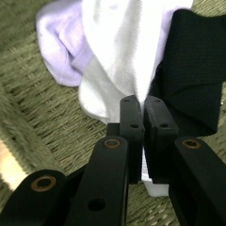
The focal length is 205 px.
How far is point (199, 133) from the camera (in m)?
0.21
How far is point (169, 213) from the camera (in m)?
0.21
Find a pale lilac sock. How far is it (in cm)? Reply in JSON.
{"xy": [60, 44], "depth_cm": 18.4}
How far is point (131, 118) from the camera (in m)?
0.09
